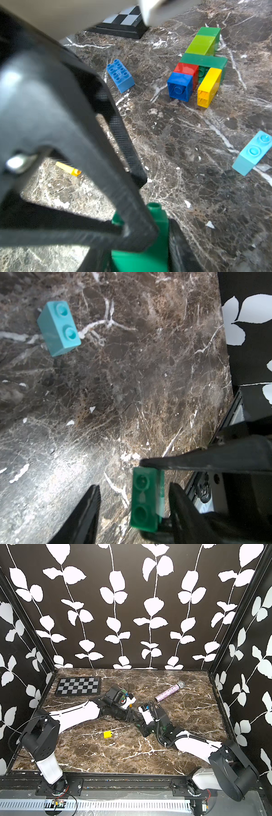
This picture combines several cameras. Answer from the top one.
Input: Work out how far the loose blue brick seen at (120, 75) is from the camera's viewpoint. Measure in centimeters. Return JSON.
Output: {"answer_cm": 28.6}
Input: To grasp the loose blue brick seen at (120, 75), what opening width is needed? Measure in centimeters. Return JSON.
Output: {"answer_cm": 3.3}
